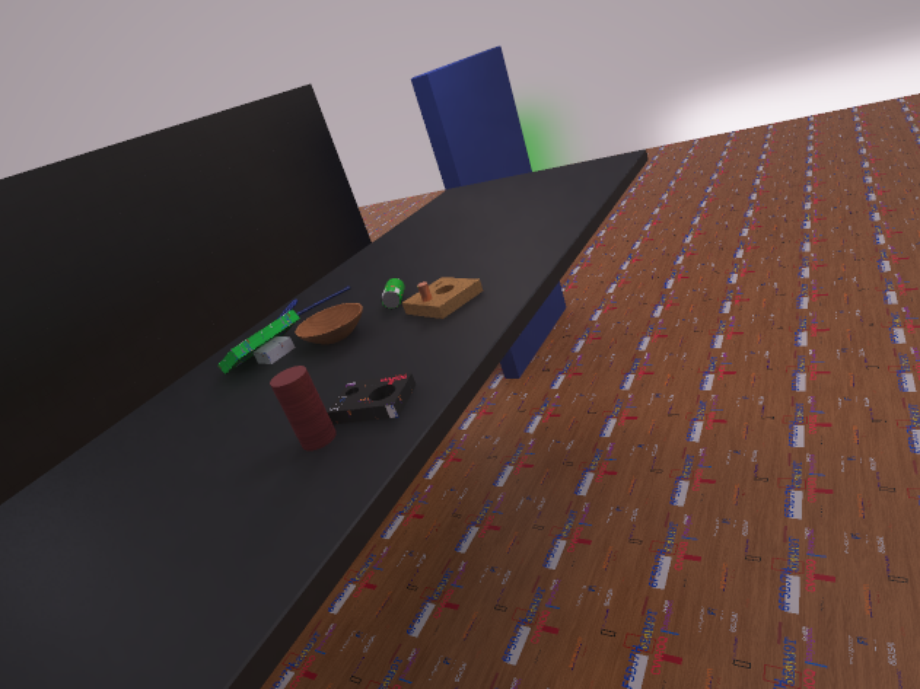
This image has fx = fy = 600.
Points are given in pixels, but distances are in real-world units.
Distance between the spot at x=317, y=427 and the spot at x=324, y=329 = 0.355 m
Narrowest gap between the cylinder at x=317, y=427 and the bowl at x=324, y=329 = 0.229 m
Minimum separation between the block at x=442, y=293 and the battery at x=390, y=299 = 0.032 m
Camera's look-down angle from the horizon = 25 deg
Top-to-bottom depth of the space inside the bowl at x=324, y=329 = 0.027 m
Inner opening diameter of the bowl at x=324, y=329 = 0.108 m
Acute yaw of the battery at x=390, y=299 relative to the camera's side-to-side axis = 89 deg
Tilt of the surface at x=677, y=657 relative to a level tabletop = 0 deg
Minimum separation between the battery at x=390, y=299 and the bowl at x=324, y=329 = 0.038 m
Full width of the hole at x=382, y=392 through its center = 0.034 m
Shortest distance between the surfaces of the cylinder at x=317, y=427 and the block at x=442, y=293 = 0.269 m
